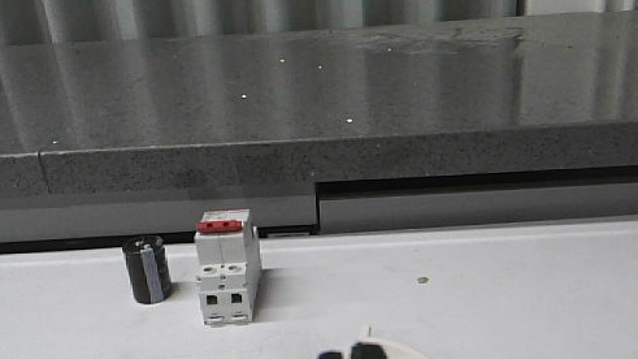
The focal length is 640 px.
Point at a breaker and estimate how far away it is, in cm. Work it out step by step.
Position in the image: (225, 237)
Endpoints: (226, 211), (230, 322)
Size in the image = sqrt((230 - 226)^2 + (322 - 211)^2) = 111 px
Physical size ≈ 8.0 cm
Depth = focal length * physical size / size in the image = 640 * 8.0 / 111 = 46.1 cm
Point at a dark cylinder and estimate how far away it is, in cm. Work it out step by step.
Position in the image: (144, 251)
Endpoints: (141, 236), (153, 302)
Size in the image = sqrt((153 - 141)^2 + (302 - 236)^2) = 67 px
Physical size ≈ 5.1 cm
Depth = focal length * physical size / size in the image = 640 * 5.1 / 67 = 48.7 cm
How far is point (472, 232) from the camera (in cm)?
56.9
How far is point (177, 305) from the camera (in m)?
0.488
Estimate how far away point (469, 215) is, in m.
0.580
